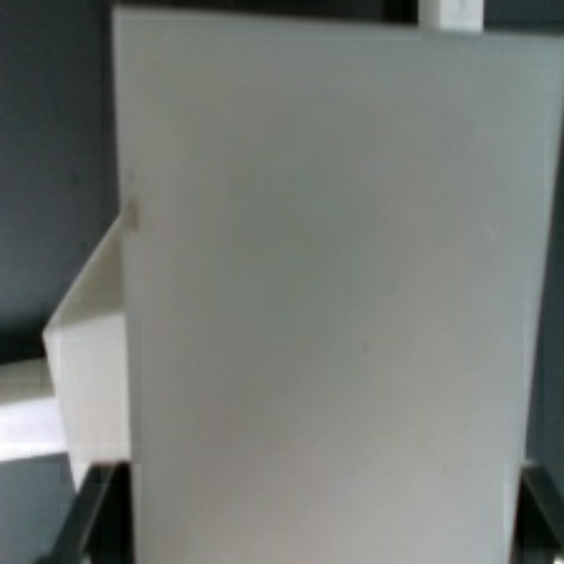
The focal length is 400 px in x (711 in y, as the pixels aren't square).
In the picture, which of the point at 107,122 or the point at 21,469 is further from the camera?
the point at 21,469

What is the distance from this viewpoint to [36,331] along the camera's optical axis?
0.239 meters

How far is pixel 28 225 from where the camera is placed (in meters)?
0.226

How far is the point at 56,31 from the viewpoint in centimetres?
20.7

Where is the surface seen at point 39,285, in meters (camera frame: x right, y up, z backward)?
(-0.145, -0.003, -0.234)

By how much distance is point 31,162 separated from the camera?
0.720ft

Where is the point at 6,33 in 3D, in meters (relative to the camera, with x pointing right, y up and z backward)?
(-0.145, 0.071, -0.206)

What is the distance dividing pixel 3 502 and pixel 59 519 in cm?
3.5

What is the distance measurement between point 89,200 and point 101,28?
2.10 inches

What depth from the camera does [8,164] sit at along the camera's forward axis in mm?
219

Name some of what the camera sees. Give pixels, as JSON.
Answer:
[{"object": "cabinet", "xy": [328, 278]}]

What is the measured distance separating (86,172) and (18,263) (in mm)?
53

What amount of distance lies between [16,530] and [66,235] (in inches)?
4.78

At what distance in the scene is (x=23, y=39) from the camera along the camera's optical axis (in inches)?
8.13

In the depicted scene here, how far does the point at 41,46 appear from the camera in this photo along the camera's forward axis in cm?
20.8

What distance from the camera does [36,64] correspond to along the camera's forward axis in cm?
20.9
